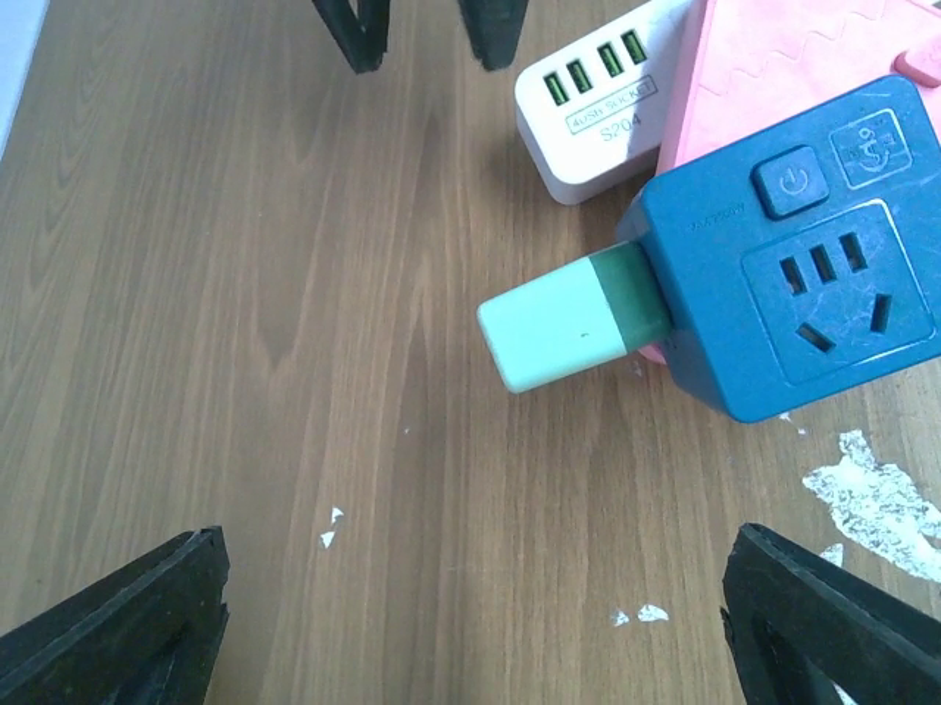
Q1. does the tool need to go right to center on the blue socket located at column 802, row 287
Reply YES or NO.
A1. YES

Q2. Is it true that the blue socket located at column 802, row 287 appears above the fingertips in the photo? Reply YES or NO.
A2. YES

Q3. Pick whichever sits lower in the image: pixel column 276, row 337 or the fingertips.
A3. the fingertips

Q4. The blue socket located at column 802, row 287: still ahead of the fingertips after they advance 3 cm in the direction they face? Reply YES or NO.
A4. YES

